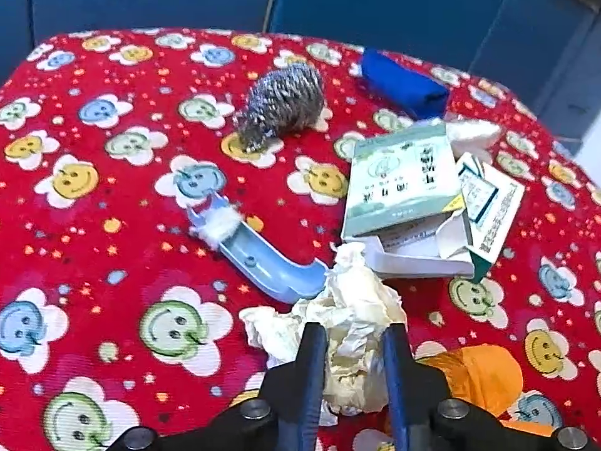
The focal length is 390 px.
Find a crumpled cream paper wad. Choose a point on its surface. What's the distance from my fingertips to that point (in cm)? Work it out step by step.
Where the fingertips would meet: at (357, 334), depth: about 13.1 cm
Crumpled cream paper wad: at (352, 323), depth: about 12.4 cm
Ahead = object depth - fingertip depth = 12.4 - 13.1 = -0.7 cm
Right of the fingertips: about -0.2 cm
Down from the fingertips: about -0.6 cm
Straight-line distance = sqrt(ahead^2 + right^2 + down^2) = sqrt((-0.7)^2 + (-0.2)^2 + (-0.6)^2) = 0.9 cm
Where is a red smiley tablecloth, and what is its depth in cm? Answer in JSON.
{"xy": [54, 245], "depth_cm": 14.2}
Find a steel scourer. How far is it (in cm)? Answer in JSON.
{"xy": [283, 107], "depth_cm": 22.3}
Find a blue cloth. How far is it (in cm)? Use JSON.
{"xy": [405, 88], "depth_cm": 29.4}
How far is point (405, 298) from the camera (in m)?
0.184
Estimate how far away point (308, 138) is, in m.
0.248
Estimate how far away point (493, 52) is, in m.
0.775
